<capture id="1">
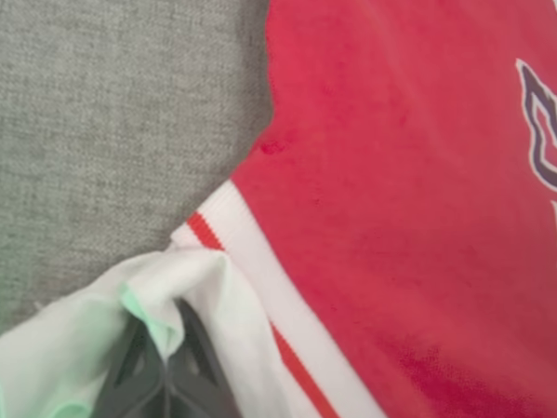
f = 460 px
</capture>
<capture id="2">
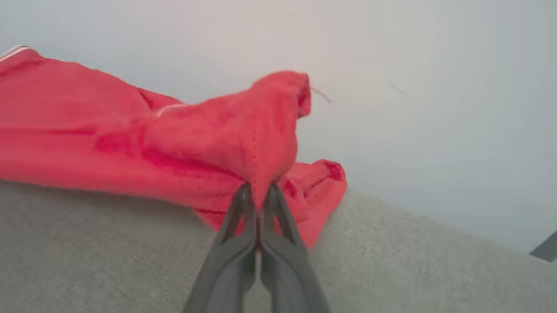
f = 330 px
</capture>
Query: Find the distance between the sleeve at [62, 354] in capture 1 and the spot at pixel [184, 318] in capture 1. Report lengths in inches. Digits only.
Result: 0.9
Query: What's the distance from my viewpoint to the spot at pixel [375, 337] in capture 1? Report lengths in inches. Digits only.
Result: 4.2
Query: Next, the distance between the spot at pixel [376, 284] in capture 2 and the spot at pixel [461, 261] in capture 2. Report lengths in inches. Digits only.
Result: 3.1
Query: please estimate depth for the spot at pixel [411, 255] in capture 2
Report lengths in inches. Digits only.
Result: 10.1
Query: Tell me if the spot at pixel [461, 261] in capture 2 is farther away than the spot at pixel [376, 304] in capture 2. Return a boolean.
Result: True
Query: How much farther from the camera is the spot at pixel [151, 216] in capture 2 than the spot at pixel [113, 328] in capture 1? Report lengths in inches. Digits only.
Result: 6.3
